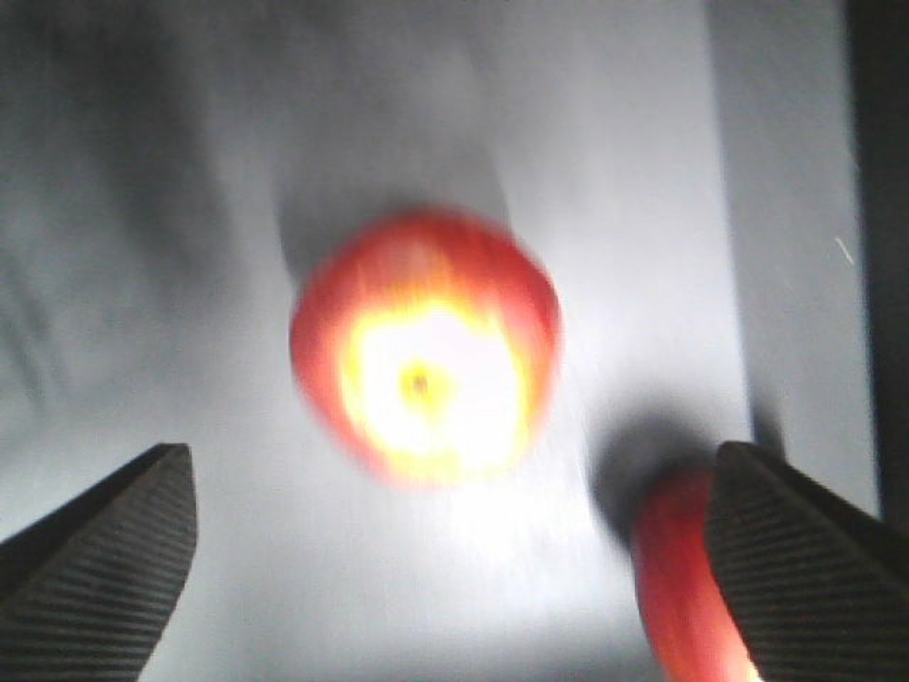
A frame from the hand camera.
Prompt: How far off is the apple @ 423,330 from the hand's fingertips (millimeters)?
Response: 56

